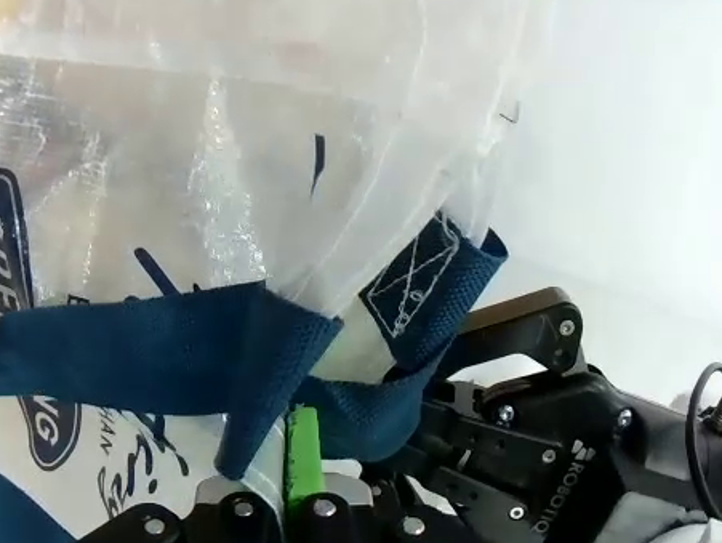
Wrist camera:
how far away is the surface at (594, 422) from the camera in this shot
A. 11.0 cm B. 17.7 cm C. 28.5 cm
B.
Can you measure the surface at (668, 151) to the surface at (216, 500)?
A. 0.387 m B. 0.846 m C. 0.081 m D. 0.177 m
B.
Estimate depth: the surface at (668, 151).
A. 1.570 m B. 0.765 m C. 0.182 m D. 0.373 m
B.
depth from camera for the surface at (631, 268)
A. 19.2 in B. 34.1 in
B.
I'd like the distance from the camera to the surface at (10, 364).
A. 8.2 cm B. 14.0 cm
B.
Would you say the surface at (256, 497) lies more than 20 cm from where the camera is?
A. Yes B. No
B.
